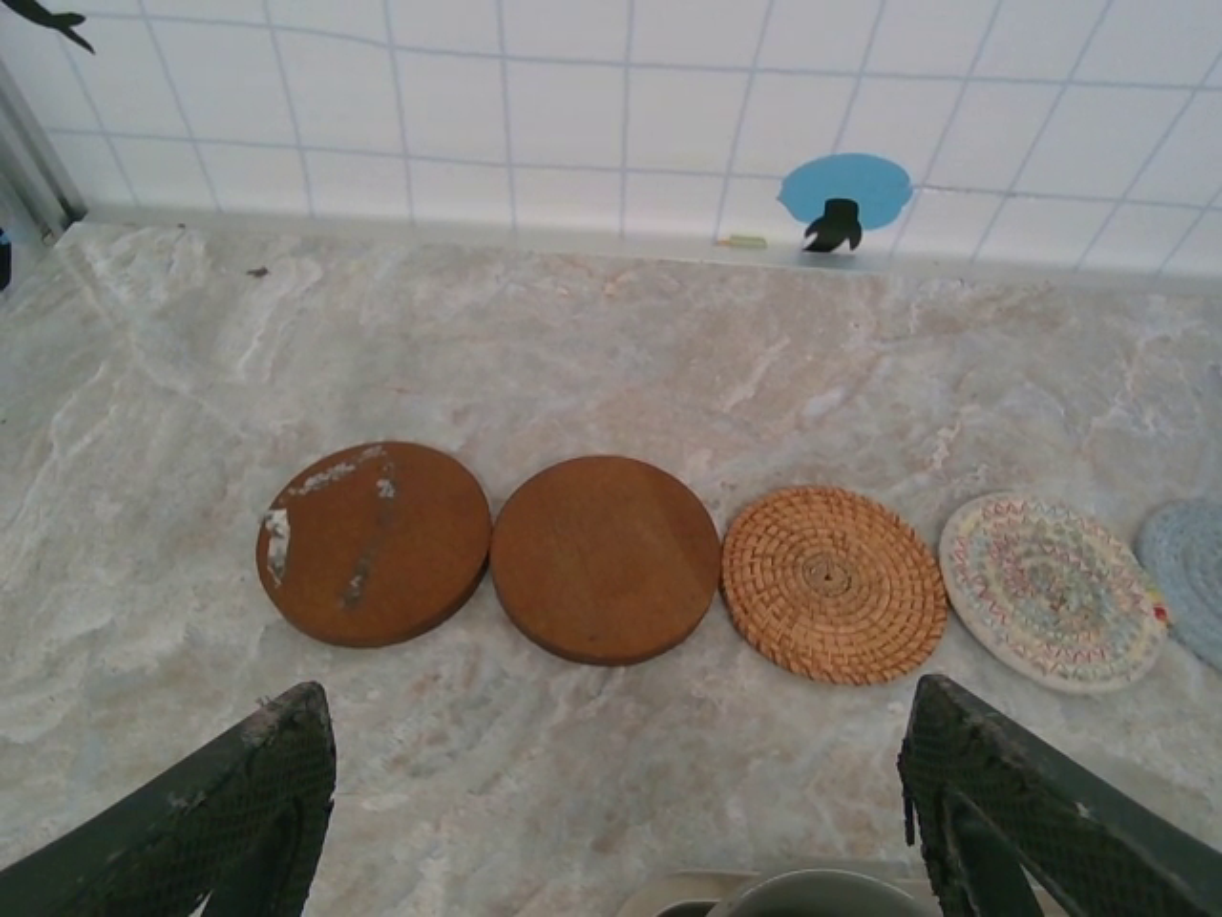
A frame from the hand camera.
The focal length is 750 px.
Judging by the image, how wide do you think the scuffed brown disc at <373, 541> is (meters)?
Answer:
Roughly 0.108m.
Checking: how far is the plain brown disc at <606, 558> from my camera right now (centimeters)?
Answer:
Roughly 35.2cm from the viewpoint.
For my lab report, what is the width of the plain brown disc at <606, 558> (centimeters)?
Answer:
I'd put it at 10.7cm.
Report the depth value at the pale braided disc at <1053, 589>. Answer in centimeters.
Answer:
Estimated at 35.6cm.
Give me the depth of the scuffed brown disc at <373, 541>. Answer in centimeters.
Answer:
Depth: 35.2cm.
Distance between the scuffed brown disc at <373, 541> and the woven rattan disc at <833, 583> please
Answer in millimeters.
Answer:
My estimate is 218mm.
